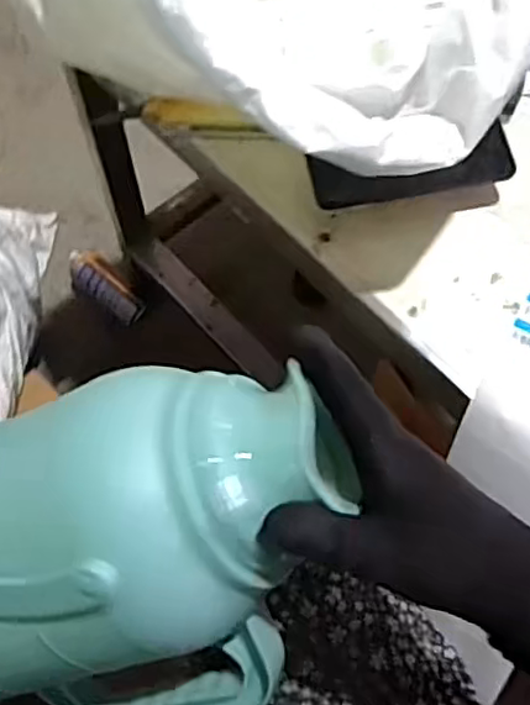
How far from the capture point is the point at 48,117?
52.45 inches

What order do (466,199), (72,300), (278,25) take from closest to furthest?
(278,25), (466,199), (72,300)

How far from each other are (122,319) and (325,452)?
84.4cm

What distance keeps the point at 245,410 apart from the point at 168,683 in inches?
7.93

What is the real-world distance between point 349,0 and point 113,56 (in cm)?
19.6

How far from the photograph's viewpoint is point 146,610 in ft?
1.109

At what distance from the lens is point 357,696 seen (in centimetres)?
48.2

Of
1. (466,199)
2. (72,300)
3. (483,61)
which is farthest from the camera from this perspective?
(72,300)

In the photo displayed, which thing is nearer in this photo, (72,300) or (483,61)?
(483,61)

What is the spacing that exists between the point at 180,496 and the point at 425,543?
111 mm

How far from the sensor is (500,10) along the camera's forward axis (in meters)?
0.480

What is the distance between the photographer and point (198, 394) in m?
0.359

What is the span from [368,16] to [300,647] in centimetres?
45.0

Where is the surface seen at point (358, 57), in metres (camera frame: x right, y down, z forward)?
(0.067, -0.212, 0.535)

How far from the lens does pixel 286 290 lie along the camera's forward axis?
1199 millimetres

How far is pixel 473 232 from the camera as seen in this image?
0.622 m

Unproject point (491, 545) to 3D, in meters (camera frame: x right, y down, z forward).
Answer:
(0.100, 0.085, 0.342)

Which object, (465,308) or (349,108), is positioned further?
(465,308)

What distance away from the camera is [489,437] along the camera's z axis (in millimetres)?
562

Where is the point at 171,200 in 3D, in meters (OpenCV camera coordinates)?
(-0.149, -0.240, 1.161)

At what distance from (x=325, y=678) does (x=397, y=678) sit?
4.7cm

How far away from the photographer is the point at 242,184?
66.0cm

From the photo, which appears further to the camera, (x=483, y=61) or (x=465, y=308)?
(x=465, y=308)
